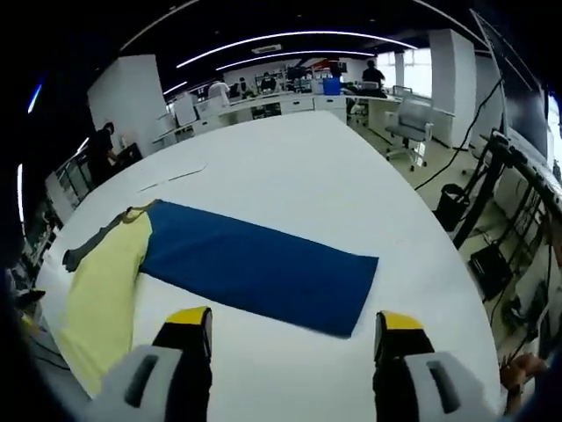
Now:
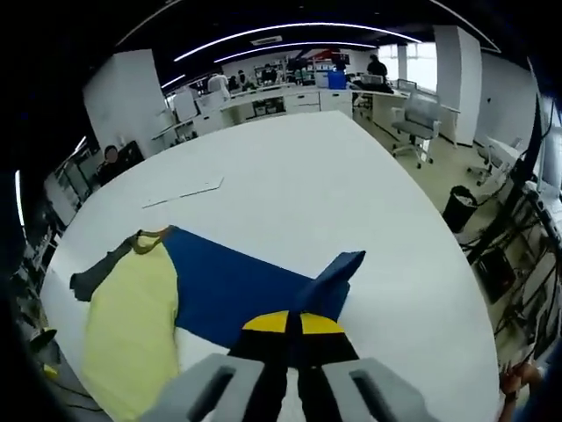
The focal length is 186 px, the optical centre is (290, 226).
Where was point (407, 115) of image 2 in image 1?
[401, 119]
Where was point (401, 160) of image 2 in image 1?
[394, 162]
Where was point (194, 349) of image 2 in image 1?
[151, 291]
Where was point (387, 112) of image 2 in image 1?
[381, 117]
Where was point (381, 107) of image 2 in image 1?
[376, 113]
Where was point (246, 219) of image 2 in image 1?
[219, 189]
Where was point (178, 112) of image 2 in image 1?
[178, 116]
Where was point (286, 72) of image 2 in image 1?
[286, 81]
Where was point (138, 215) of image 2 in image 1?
[131, 198]
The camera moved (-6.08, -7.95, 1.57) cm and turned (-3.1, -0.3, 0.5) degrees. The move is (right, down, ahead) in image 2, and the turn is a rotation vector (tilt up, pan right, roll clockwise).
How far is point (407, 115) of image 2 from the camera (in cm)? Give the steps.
In image 1: (401, 119)
Lens distortion: too large to triangulate
Estimated depth ~ 172.4 cm
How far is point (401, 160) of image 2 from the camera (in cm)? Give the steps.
In image 1: (394, 162)
Lens distortion: too large to triangulate
Estimated depth ~ 188.3 cm
